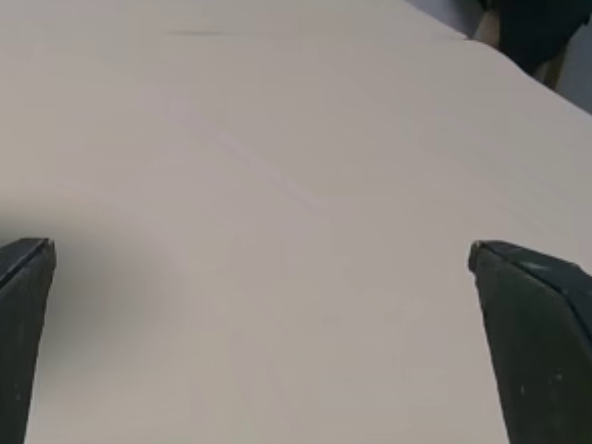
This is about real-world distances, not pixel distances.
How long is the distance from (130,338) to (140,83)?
19.9cm

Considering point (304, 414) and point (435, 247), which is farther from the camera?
point (435, 247)

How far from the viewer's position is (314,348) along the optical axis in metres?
0.231

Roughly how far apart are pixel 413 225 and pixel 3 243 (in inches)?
5.87

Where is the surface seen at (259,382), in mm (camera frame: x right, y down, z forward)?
(-10, 42, 214)

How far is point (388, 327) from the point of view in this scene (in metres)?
0.247

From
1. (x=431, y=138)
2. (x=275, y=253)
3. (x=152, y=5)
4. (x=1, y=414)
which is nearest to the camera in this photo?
(x=1, y=414)

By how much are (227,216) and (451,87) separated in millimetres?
215

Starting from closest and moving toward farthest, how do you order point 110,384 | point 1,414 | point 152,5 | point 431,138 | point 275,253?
point 1,414 < point 110,384 < point 275,253 < point 431,138 < point 152,5

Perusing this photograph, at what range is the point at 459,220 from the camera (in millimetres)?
316

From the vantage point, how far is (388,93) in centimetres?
43.0

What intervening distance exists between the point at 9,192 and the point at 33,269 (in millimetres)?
179

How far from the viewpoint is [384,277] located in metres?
0.271

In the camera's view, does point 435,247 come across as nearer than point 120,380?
No

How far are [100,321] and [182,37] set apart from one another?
0.901 ft

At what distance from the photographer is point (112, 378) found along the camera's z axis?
20.4 cm

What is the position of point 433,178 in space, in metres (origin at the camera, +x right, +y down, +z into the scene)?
(0.057, -0.019, 0.347)

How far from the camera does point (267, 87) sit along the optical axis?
0.411 m

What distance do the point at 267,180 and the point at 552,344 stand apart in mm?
222

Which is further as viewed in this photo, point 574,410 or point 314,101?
point 314,101

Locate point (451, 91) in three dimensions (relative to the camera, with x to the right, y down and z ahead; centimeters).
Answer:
(8.3, -7.2, 45.1)

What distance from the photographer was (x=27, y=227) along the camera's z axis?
257 millimetres

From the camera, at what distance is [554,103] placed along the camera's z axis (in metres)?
0.461
